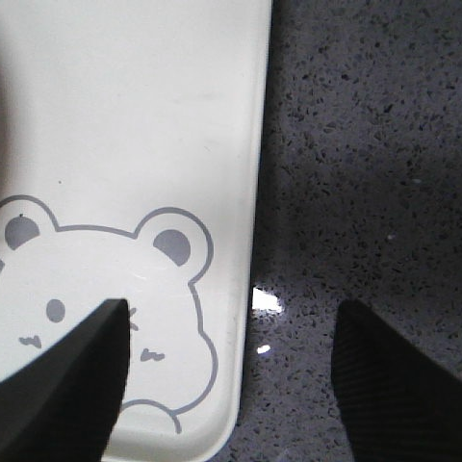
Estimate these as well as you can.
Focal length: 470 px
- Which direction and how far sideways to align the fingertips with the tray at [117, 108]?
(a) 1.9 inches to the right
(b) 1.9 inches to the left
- b
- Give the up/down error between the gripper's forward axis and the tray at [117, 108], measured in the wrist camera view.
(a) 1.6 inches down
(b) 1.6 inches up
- b
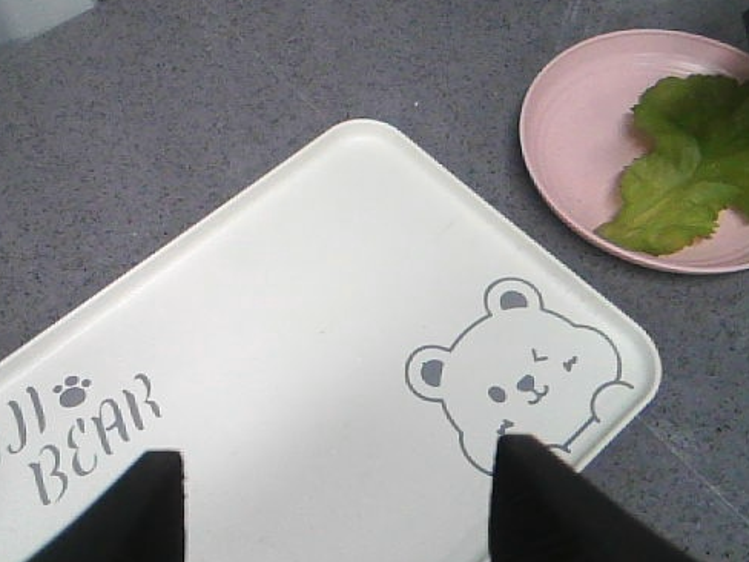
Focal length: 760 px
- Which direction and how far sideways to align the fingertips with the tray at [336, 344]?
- 0.4 inches to the right
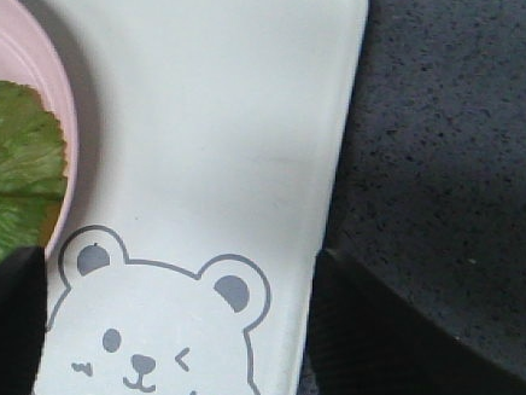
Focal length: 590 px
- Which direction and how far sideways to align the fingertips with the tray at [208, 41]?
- 0.6 inches to the right
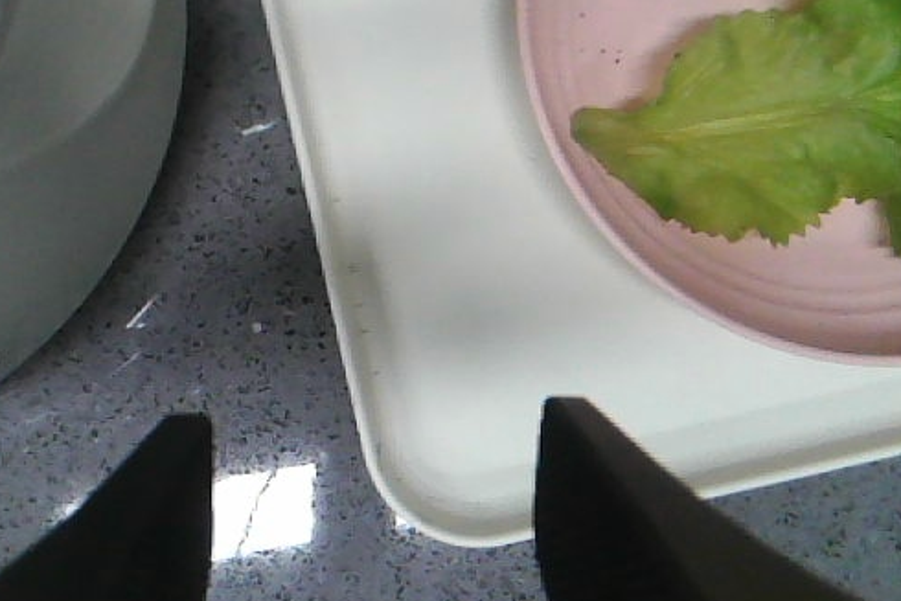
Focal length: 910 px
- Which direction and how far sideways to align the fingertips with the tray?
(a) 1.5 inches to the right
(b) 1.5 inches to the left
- a
